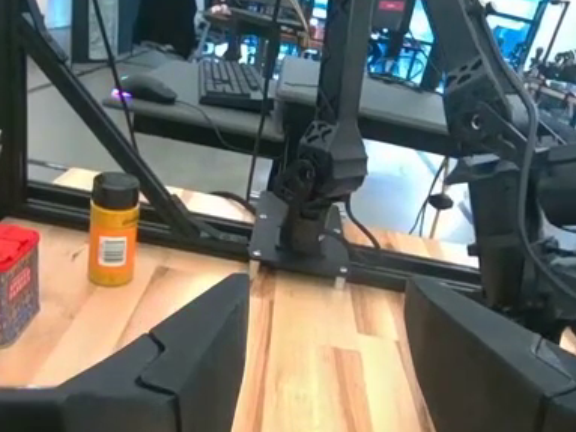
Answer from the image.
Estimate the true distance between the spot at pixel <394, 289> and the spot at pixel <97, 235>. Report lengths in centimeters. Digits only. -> 36.0
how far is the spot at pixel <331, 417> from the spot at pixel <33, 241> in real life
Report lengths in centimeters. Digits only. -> 29.3
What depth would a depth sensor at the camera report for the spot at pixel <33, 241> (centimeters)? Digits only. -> 41.5
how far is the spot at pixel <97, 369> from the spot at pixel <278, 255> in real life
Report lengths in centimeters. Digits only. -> 52.9
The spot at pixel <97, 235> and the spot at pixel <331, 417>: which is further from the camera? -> spot at pixel <97, 235>
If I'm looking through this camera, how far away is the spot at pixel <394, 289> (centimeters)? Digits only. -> 62.1
